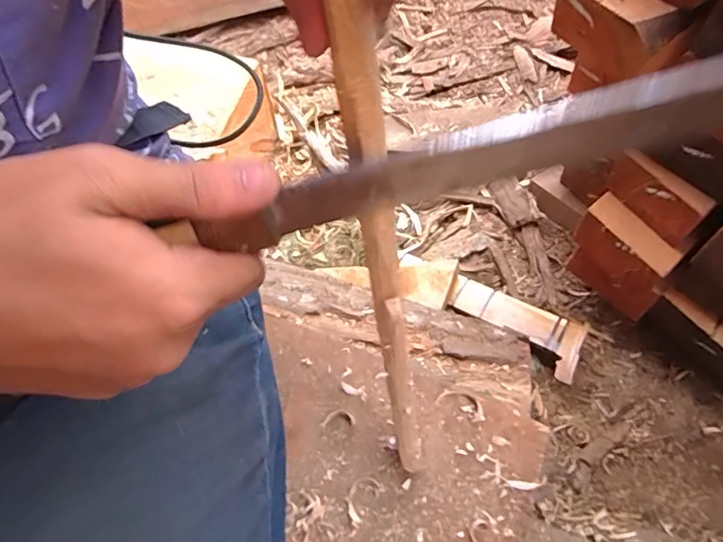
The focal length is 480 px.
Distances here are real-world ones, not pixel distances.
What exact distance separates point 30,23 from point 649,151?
1.960 ft

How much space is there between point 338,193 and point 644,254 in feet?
1.66

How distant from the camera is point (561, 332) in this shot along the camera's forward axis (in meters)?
0.68

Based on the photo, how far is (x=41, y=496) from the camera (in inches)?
10.17

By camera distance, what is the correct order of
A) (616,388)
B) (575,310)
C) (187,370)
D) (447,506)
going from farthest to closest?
(575,310), (616,388), (447,506), (187,370)

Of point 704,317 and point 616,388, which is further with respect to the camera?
point 616,388

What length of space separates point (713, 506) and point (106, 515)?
677 mm

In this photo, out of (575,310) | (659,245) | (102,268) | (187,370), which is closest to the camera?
(102,268)

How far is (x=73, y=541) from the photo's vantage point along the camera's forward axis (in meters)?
0.25

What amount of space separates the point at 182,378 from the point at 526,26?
4.470 ft

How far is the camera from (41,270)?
0.482 feet

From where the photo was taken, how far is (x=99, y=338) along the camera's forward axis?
158 millimetres

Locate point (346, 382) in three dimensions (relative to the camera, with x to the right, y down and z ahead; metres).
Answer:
(-0.011, 0.094, 0.416)

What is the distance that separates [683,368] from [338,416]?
21.53 inches

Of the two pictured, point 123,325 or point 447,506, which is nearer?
point 123,325

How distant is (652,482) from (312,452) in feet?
1.59

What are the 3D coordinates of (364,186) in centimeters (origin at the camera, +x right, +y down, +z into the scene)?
(0.2, -3.2, 18.0)

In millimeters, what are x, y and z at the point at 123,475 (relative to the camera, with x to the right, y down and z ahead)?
(-121, 105, 265)

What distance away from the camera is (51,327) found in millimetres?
153

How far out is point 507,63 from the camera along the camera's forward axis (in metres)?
1.15

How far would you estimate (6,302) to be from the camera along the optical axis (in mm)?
147

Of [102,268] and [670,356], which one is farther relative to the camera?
[670,356]

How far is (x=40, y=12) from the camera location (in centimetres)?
18.2
